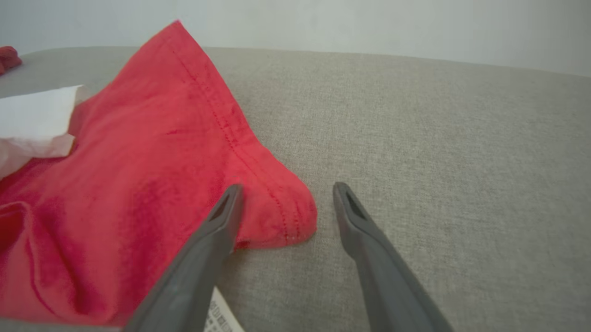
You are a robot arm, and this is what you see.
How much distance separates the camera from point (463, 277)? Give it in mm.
101
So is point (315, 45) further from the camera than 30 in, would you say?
nope
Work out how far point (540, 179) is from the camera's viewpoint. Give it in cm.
13.4
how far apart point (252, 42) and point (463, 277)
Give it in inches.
21.0
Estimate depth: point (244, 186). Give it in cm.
12.1
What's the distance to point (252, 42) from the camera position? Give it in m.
0.471
